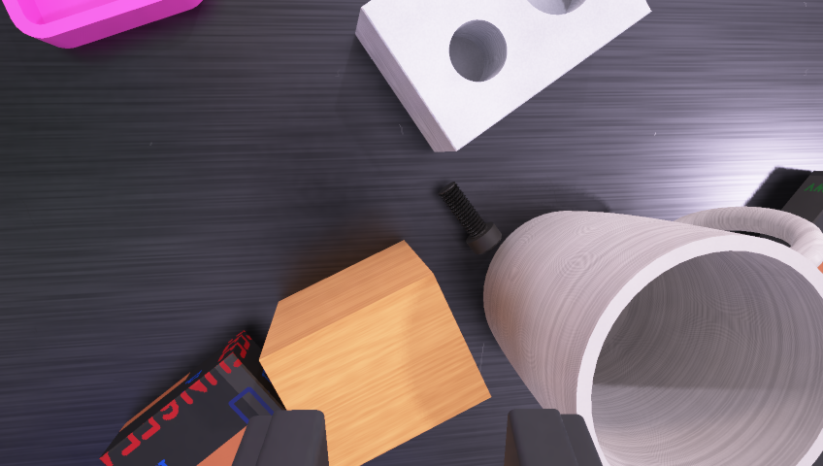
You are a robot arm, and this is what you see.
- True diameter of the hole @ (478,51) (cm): 2.2
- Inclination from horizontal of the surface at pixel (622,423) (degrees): 88
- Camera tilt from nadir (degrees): 12
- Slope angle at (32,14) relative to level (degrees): 90
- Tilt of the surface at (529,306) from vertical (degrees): 1
